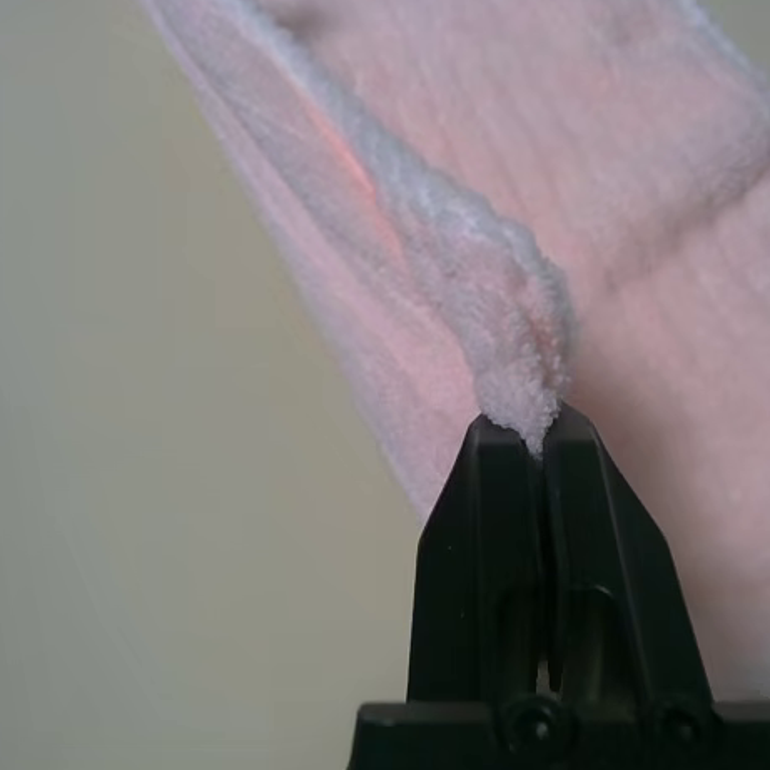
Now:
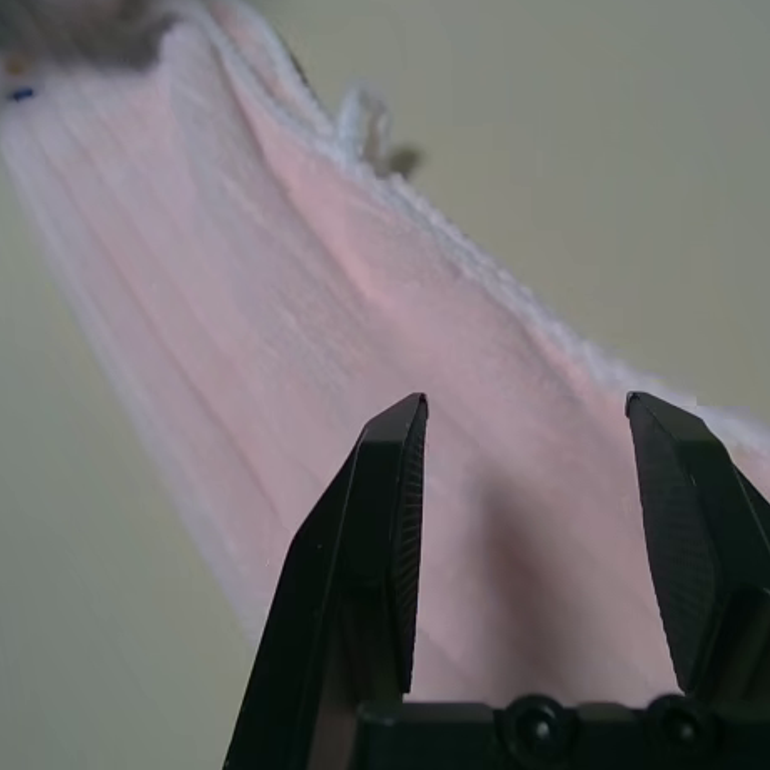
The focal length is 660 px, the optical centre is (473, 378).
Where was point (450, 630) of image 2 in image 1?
[231, 549]
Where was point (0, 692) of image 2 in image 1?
out of view
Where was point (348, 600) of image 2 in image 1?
on the gripper
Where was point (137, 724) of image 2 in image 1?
out of view
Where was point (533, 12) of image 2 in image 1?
out of view
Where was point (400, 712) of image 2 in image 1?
on the gripper
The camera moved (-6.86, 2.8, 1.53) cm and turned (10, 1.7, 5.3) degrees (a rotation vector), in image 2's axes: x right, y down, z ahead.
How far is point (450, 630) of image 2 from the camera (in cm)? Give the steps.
Match in image 1: (231, 549)
Lens distortion: small
Corrected for the turn = (231, 549) rotated by (-10, -1.7, -5.3) degrees = (215, 707)
Shift in x = 215 − 450 = -235 px
Pixels from centre = 215 − 473 = -258 px
Depth = (focal length × move right − pixels from centre × move ahead) / shift = (660 × (-6.86) − (-258) × 1.53) / (-235) = (-4527.6 − (-394.74)) / (-235) = -4132.86 / (-235) = 17.6 cm
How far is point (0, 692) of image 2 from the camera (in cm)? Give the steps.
Match in image 1: out of view, so can't triangulate
Depth ≈ 18.3 cm
